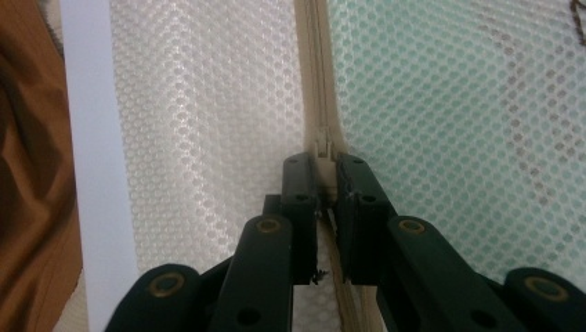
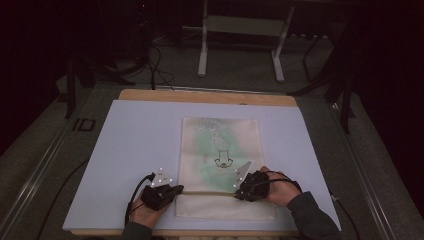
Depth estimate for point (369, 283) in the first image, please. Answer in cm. 7.9 centimetres.
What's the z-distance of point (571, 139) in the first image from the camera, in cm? 11.6 centimetres.
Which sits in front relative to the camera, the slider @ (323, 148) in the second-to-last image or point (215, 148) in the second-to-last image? The slider @ (323, 148) in the second-to-last image.
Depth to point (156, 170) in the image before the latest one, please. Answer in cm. 12.4 centimetres.
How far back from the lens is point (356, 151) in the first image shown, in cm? 10.1 centimetres.
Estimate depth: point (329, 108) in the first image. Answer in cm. 10.0 centimetres.
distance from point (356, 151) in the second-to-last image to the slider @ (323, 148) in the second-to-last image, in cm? 1.1 centimetres.
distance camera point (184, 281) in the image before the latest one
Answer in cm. 5.8 centimetres.
